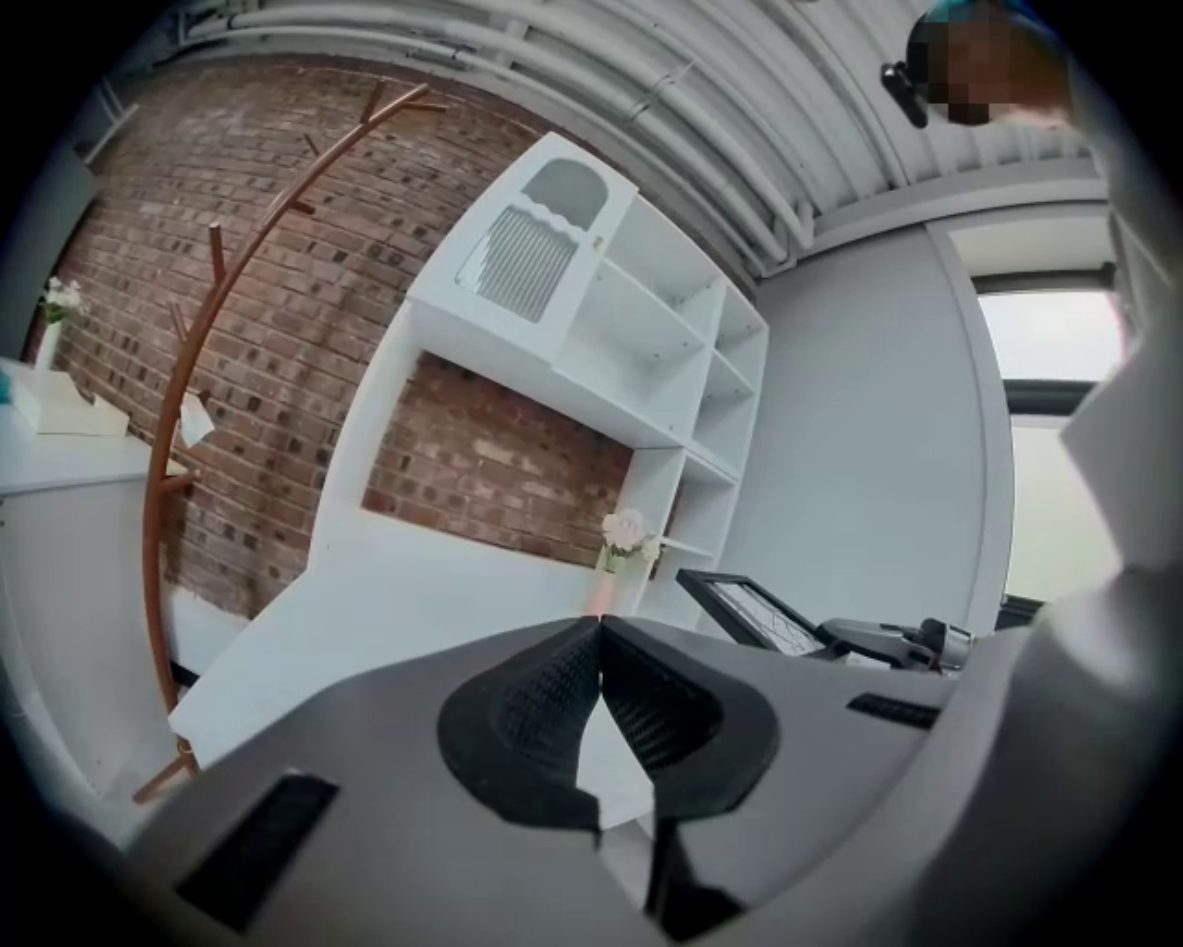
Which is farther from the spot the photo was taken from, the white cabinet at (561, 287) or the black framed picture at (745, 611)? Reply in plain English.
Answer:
The white cabinet is further away.
